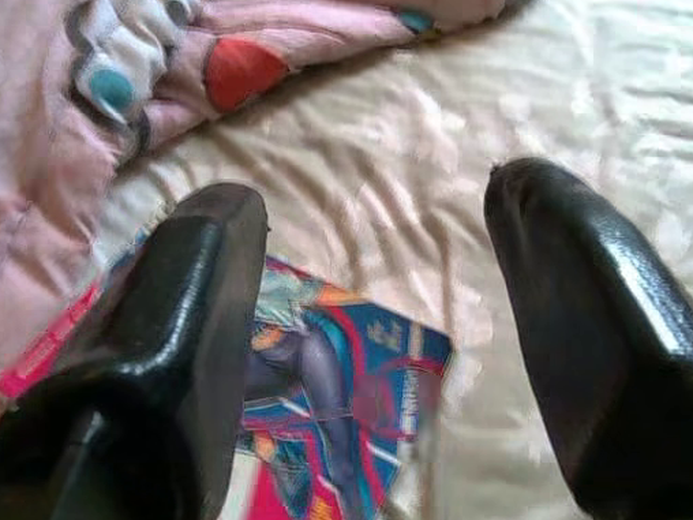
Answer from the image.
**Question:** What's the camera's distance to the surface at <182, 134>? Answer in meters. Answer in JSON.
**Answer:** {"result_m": 0.418}

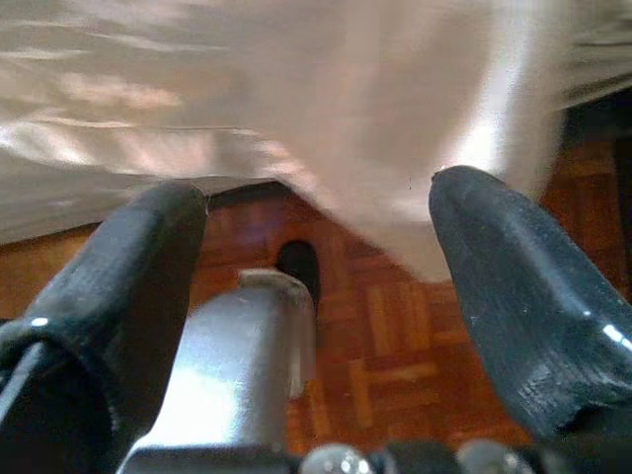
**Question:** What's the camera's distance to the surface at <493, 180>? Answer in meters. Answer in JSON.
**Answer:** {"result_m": 0.080}

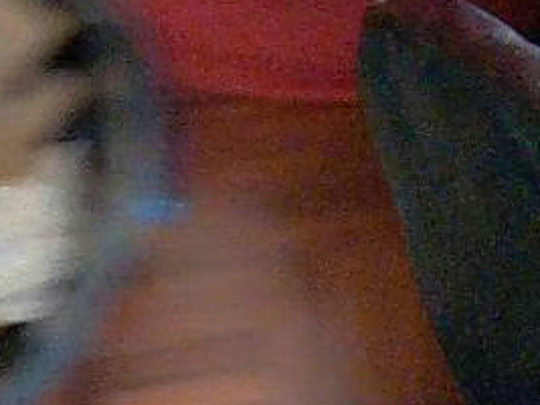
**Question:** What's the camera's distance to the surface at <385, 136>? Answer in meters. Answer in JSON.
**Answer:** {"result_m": 0.098}

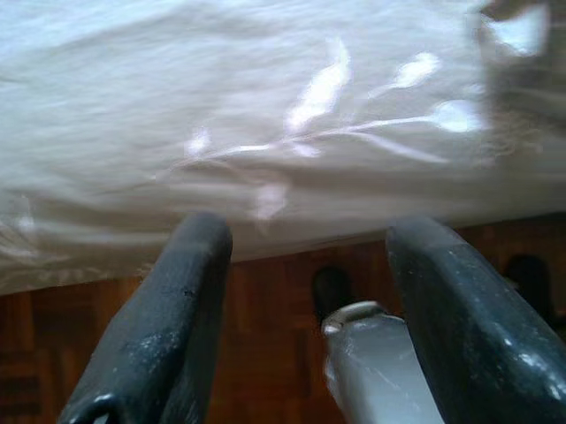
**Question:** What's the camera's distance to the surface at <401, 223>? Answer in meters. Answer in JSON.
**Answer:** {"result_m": 0.098}

